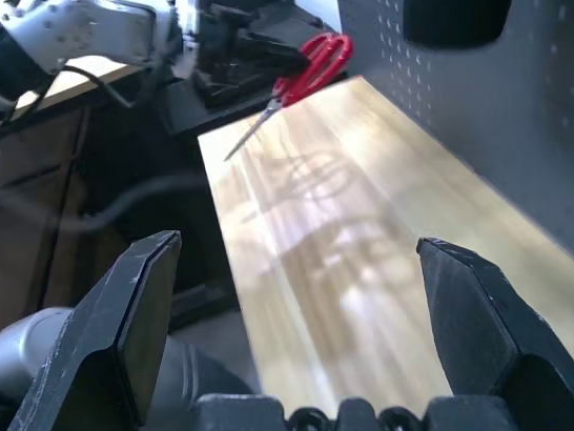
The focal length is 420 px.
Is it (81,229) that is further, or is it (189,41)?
(81,229)

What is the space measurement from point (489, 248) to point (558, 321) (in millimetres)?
86

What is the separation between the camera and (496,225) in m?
0.41

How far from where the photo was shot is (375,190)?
49.0 cm

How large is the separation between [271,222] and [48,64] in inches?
10.62

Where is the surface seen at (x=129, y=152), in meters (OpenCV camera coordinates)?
(-0.348, -0.138, 0.909)

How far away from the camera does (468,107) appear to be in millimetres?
445

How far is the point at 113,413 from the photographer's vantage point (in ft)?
0.27

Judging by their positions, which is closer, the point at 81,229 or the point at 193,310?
the point at 193,310

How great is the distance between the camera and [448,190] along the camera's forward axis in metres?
0.47

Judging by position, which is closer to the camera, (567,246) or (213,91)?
(567,246)

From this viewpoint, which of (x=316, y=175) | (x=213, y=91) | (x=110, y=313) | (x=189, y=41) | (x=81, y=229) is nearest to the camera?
(x=110, y=313)

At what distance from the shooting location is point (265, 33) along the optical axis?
111.5cm

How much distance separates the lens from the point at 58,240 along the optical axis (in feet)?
5.06

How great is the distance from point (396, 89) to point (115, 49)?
39.2cm

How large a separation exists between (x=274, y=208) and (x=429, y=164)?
0.627ft

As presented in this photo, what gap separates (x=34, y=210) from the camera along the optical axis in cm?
173.9

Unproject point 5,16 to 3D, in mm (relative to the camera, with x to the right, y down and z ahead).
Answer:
(-213, -151, 306)

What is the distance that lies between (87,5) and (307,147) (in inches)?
13.16

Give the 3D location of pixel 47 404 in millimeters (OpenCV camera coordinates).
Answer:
(-39, 31, 65)

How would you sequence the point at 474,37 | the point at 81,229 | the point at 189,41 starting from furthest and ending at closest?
the point at 81,229
the point at 189,41
the point at 474,37

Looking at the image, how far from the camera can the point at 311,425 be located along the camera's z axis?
0.06 m

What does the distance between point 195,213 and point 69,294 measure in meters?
0.68
